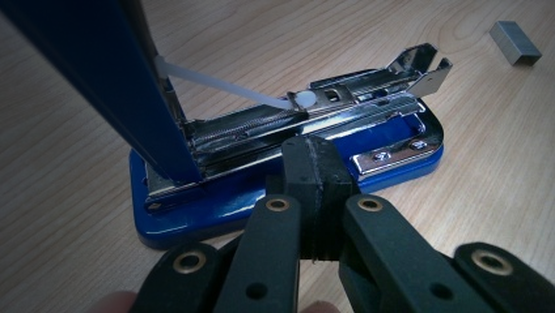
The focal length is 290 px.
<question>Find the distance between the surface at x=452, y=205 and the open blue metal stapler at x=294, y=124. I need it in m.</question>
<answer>~0.076 m</answer>
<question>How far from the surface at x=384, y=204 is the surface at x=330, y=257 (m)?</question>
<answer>~0.022 m</answer>
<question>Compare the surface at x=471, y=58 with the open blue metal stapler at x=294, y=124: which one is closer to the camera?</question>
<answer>the open blue metal stapler at x=294, y=124</answer>
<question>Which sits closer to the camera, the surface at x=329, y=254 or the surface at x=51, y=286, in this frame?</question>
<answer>the surface at x=329, y=254</answer>
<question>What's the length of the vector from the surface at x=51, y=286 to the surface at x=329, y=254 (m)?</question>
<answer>~0.098 m</answer>
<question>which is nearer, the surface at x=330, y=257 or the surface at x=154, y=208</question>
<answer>the surface at x=330, y=257</answer>
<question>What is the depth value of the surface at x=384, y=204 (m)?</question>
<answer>~0.068 m</answer>
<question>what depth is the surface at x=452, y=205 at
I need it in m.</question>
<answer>~0.119 m</answer>
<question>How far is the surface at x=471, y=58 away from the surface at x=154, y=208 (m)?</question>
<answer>~0.198 m</answer>
